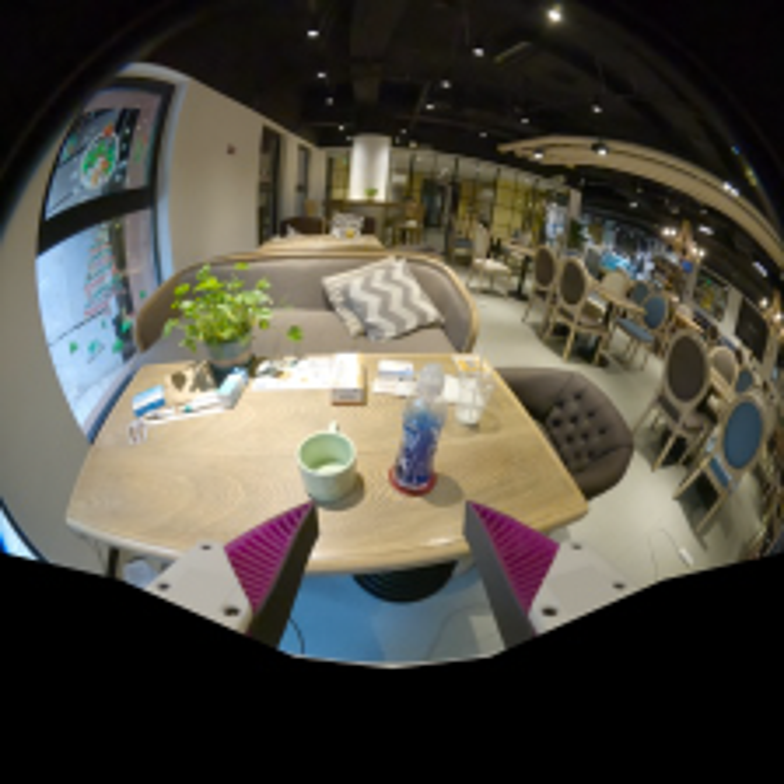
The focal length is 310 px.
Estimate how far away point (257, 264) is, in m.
1.55
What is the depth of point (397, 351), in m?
1.39
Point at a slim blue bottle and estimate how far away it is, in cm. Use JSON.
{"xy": [418, 442], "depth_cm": 46.5}
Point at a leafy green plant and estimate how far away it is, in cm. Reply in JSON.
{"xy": [225, 316], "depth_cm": 65.3}
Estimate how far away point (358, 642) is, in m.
0.76
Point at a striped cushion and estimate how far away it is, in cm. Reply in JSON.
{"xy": [379, 299], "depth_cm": 149.9}
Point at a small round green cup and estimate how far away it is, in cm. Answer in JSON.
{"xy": [327, 460], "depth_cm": 55.7}
